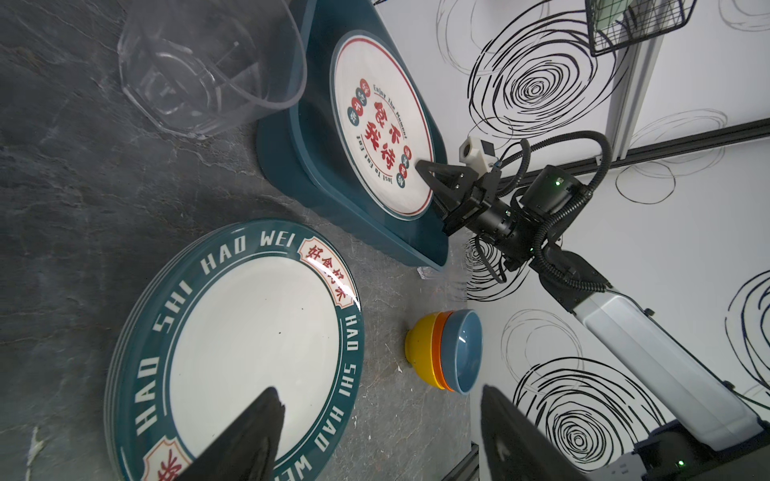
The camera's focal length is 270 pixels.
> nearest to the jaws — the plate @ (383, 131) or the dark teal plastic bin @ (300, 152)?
the dark teal plastic bin
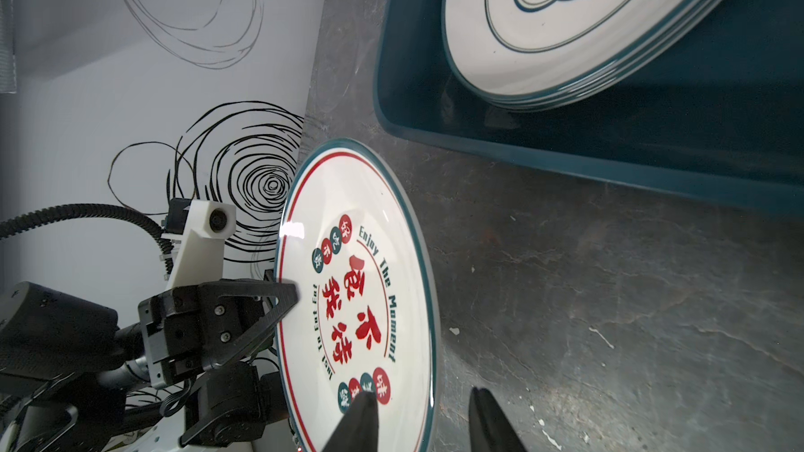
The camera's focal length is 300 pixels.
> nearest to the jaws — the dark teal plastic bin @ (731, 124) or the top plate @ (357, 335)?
the top plate
